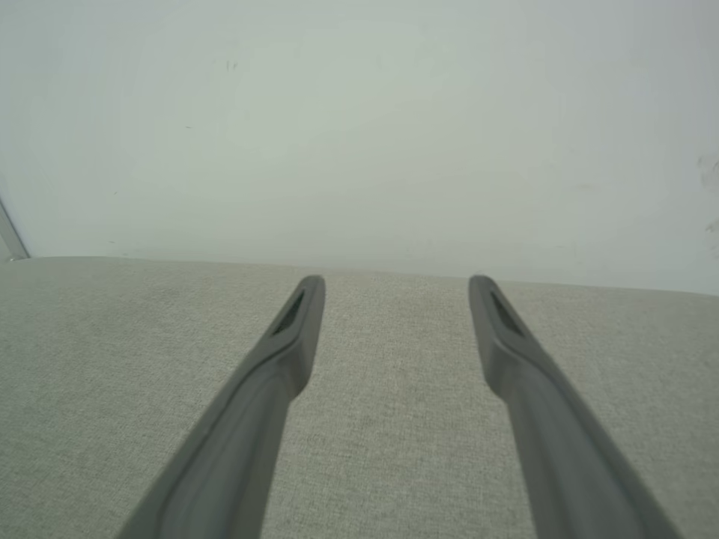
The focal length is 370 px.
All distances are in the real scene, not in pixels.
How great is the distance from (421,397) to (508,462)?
7.1 cm

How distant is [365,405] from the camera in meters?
0.261

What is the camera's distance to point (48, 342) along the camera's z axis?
359mm

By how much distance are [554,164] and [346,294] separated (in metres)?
0.367

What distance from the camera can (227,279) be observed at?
466 millimetres

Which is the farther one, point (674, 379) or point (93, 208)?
point (93, 208)

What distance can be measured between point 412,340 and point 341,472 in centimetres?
13.0

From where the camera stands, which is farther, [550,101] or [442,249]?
[442,249]

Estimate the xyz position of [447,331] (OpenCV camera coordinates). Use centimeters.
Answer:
(8.1, 5.6, 33.2)

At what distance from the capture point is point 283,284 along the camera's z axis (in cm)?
44.2

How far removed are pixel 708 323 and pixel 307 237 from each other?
57.3 cm

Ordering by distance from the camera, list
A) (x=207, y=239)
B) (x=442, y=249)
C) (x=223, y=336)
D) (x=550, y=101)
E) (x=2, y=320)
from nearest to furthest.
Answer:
(x=223, y=336) < (x=2, y=320) < (x=550, y=101) < (x=442, y=249) < (x=207, y=239)

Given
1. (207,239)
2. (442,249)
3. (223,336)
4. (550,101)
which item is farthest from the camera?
(207,239)

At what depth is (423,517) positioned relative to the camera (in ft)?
0.628

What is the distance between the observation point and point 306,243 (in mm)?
685

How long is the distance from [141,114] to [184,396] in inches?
22.93

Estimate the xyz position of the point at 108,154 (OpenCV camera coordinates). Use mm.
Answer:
(-474, -219, 720)

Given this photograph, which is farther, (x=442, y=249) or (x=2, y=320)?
(x=442, y=249)

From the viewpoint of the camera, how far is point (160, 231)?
30.49 inches

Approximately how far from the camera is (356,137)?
1.879 feet

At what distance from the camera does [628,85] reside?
0.442m

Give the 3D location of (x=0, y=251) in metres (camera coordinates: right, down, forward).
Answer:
(-0.828, -0.042, 0.878)

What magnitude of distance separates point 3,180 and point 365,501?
1.063 meters
